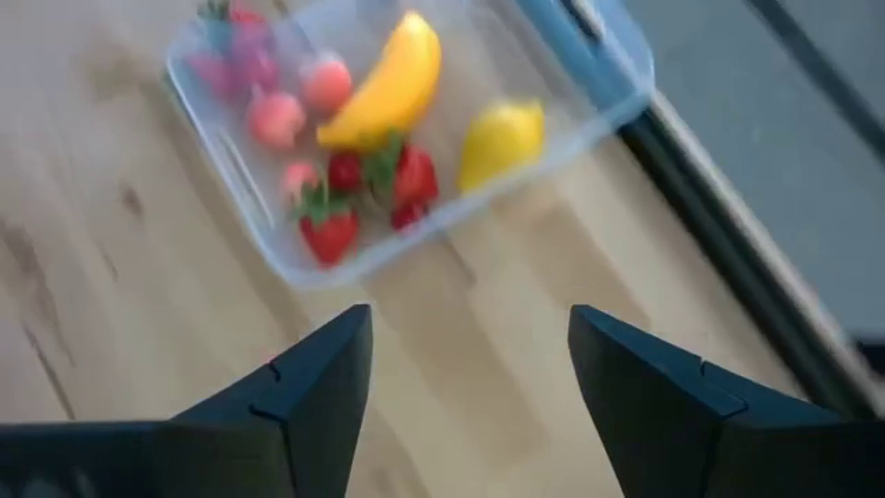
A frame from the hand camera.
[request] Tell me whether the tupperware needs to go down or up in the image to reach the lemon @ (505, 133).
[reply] down
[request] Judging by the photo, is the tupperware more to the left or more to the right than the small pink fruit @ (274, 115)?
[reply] right
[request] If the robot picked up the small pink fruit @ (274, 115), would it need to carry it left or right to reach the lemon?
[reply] right
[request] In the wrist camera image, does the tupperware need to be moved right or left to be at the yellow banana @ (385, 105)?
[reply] left
